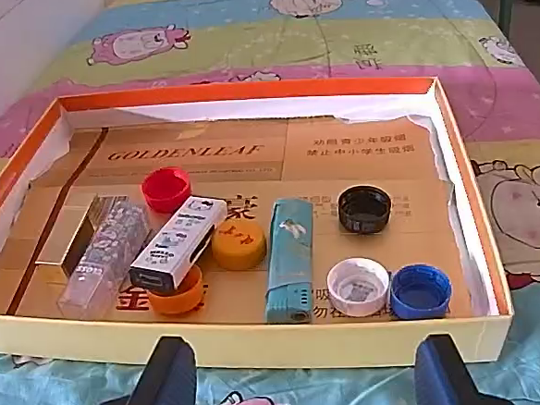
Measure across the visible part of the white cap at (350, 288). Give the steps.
Actual span ≈ 3.1 cm
Edge pixels: (326, 288), (388, 288)
Apparent span = 388 - 326 = 62 px
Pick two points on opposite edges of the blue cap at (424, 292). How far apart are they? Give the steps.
Actual span ≈ 3.1 cm
Edge pixels: (388, 292), (451, 292)
Apparent span = 451 - 388 = 63 px
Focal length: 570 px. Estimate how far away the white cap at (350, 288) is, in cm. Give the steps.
Distance from the camera = focal length × actual span / apparent span = 570 × 3.1 / 62 = 28.5 cm
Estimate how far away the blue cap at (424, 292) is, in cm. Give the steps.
Distance from the camera = focal length × actual span / apparent span = 570 × 3.1 / 63 = 28.0 cm
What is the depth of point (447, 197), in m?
0.339
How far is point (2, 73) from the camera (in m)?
0.497
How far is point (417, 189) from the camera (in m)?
0.347
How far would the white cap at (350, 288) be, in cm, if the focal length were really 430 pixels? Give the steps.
Distance from the camera = focal length × actual span / apparent span = 430 × 3.1 / 62 = 21.5 cm
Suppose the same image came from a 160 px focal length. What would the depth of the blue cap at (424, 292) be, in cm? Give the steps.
Distance from the camera = focal length × actual span / apparent span = 160 × 3.1 / 63 = 7.9 cm
